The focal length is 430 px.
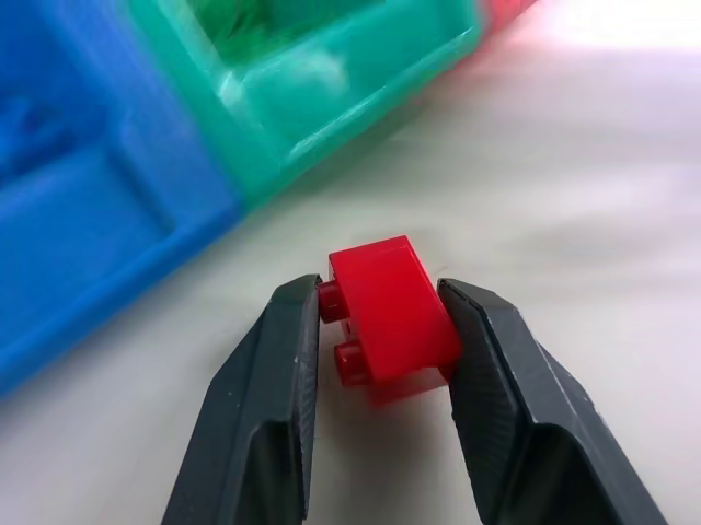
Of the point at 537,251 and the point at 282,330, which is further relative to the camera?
the point at 537,251

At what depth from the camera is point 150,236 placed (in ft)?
0.260

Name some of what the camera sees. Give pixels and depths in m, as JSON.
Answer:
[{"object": "small red block", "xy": [393, 318], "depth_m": 0.084}]

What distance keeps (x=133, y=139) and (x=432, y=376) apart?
2.75 inches

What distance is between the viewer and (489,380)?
6.7 cm

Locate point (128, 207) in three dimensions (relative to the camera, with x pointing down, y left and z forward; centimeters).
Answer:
(-1.0, 4.0, 7.7)

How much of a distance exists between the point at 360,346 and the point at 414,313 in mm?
12

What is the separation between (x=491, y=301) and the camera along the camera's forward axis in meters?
0.079

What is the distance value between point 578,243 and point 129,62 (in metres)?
0.131

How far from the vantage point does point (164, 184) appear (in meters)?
0.079

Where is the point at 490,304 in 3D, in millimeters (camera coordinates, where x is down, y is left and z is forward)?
(7, -25, 77)

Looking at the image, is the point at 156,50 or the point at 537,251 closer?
the point at 156,50

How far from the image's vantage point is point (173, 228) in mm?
81

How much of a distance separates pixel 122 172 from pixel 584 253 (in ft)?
0.422

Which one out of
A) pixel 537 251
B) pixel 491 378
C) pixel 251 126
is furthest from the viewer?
pixel 537 251

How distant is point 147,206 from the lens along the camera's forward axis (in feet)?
0.257

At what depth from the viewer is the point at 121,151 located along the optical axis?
76mm

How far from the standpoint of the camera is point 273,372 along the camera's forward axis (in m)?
0.064
